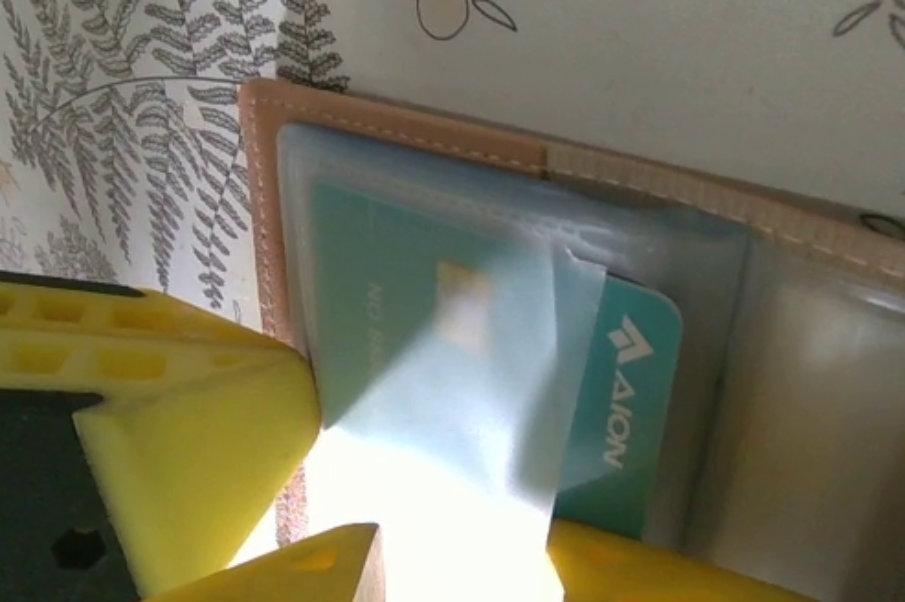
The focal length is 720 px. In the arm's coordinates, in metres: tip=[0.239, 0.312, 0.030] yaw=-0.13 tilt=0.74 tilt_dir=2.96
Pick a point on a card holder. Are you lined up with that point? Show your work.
Card holder: at (856, 470)
Spot straight below the gripper: (509, 514)
Error right in the picture ≈ 0.038 m
Error up in the picture ≈ 0.022 m
Picture right, in the arm's axes = (cos(yaw), sin(yaw)) = (cos(-0.13), sin(-0.13)) = (0.992, -0.130)
Picture up, in the arm's axes = (-sin(yaw), cos(yaw)) = (0.130, 0.992)
Move = error right × picture right + error up × picture up = 0.038 × (0.992, -0.130) + 0.022 × (0.130, 0.992) = (0.041, 0.017) m
New position = tip + move = (0.239, 0.312) + (0.041, 0.017) = (0.280, 0.329) m
Length of the move = √(0.041² + 0.017²) = 0.044 m
Lined up (within 0.02 m)? 0.044 ≥ 0.02, so no
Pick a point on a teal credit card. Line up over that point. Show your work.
Teal credit card: at (619, 421)
Spot straight below the gripper: (509, 514)
Error right in the picture ≈ 0.015 m
Error up in the picture ≈ 0.022 m
Picture right, in the arm's axes = (cos(yaw), sin(yaw)) = (cos(-0.13), sin(-0.13)) = (0.992, -0.130)
Picture up, in the arm's axes = (-sin(yaw), cos(yaw)) = (0.130, 0.992)
Move = error right × picture right + error up × picture up = 0.015 × (0.992, -0.130) + 0.022 × (0.130, 0.992) = (0.018, 0.020) m
New position = tip + move = (0.239, 0.312) + (0.018, 0.020) = (0.257, 0.332) m
Length of the move = √(0.018² + 0.020²) = 0.027 m
Lined up already (within 0.02 m)? 0.027 ≥ 0.02, so no
